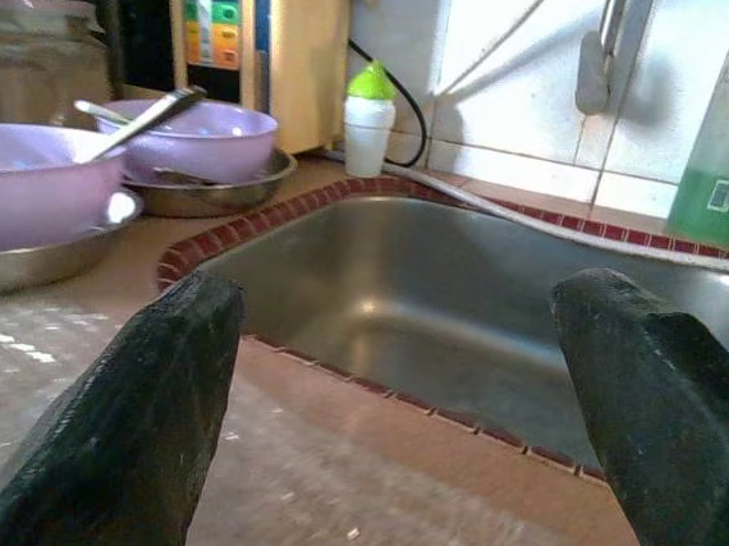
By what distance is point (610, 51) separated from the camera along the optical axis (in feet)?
1.505

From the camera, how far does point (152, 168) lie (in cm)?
36.5

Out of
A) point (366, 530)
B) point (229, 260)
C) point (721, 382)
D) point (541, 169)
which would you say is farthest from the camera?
point (541, 169)

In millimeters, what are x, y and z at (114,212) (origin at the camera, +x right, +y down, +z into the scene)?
(-150, -36, 305)

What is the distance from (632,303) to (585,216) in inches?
17.44

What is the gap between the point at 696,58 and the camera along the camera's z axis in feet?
1.489

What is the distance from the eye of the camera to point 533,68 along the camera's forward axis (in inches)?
20.23

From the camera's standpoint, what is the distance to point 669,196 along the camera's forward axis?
1.628 feet

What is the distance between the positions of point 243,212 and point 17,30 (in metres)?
0.253

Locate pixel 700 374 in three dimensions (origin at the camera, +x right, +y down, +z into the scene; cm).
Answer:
(4.2, 1.3, 6.5)

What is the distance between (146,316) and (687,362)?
0.074 metres

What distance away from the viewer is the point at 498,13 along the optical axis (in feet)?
1.679

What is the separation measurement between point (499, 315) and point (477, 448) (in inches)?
13.22

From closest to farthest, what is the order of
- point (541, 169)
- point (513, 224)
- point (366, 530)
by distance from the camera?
point (366, 530), point (513, 224), point (541, 169)

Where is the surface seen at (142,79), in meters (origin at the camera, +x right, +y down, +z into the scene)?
(-0.237, -0.206, 0.539)

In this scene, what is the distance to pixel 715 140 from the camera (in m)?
0.425

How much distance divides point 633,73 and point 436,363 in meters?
0.332

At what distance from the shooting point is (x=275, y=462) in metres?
0.177

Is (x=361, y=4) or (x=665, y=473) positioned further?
(x=361, y=4)

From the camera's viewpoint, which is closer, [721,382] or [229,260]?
[721,382]

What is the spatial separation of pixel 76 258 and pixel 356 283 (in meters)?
0.307

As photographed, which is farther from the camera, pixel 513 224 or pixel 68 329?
pixel 513 224

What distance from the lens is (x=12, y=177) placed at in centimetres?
23.5
